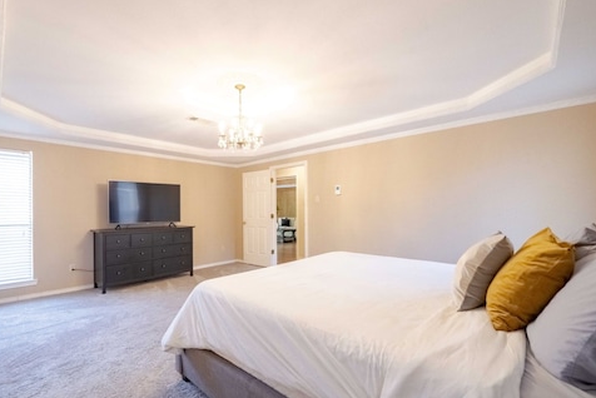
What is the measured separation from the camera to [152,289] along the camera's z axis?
404 centimetres

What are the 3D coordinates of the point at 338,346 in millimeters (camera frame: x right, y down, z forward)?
(154, 596, 1168)

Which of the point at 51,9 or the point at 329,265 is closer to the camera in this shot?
the point at 51,9

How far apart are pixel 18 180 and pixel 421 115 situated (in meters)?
5.21

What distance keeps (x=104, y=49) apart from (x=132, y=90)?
719mm

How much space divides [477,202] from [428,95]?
4.66 ft

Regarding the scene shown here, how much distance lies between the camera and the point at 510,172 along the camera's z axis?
11.6 ft

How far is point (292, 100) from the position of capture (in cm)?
315

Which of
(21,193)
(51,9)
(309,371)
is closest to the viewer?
(309,371)

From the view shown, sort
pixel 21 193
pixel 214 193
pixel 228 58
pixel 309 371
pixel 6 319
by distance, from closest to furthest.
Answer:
pixel 309 371 → pixel 228 58 → pixel 6 319 → pixel 21 193 → pixel 214 193

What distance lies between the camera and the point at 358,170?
4641 mm

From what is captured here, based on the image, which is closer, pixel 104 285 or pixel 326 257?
pixel 326 257

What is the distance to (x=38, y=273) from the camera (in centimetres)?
360

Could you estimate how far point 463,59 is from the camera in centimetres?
250

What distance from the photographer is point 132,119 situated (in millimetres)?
3513

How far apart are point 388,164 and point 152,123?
3.29m

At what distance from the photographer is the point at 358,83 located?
2832mm

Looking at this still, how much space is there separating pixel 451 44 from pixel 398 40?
397 millimetres

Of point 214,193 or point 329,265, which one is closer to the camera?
point 329,265

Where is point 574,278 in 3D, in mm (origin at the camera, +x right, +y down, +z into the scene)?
(970, 290, 1145)

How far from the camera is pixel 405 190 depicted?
4199 mm

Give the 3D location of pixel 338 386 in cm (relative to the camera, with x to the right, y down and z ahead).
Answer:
(15, 74, 113)

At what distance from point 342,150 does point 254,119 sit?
1.71 meters
